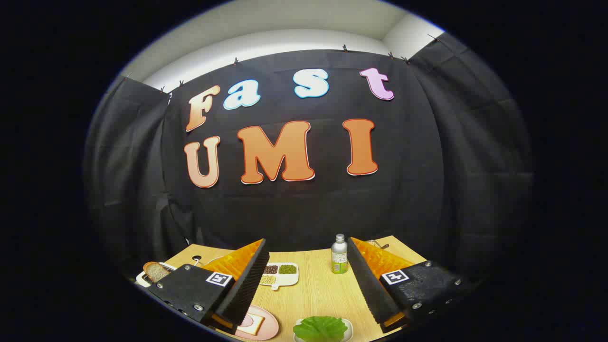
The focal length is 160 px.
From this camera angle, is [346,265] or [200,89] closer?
[346,265]

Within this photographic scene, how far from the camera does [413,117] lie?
644mm

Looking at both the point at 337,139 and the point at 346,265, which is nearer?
the point at 346,265

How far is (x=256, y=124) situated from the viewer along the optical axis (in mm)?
691

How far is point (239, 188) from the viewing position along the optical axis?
733mm

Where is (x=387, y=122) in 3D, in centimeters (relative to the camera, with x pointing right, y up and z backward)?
(40.0, 31.4, -66.2)

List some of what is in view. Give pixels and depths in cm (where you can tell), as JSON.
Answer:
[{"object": "small white tray", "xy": [349, 327]}, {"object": "white toaster", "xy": [141, 279]}, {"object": "pink plate", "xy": [270, 327]}, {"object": "green label", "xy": [339, 258], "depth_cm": 41.8}, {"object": "leafy greens", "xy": [321, 327]}]

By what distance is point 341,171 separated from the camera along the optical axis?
0.696 metres

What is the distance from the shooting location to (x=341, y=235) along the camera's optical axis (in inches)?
17.37

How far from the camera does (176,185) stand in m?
0.765

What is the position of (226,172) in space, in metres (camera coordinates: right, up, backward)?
(-0.418, 0.031, -0.726)

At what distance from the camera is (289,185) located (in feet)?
2.351

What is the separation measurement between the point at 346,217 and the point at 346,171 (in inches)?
10.05

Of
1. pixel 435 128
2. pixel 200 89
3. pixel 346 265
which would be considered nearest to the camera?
pixel 346 265

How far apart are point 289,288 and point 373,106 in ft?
3.102

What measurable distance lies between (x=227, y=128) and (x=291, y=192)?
509 mm

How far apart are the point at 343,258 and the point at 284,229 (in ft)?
1.293

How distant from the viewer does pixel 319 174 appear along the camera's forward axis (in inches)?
27.67
